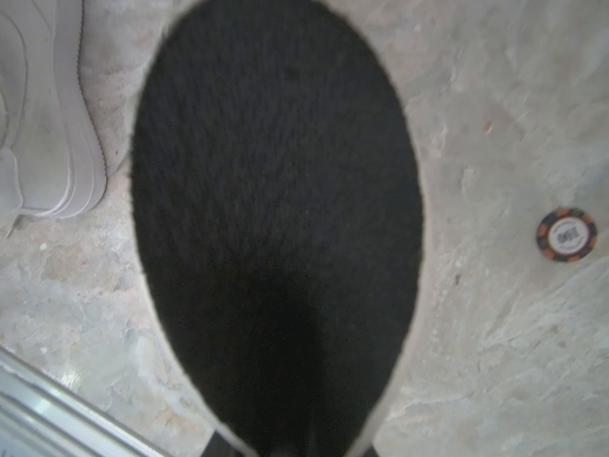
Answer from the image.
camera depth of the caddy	not in view
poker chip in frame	yes
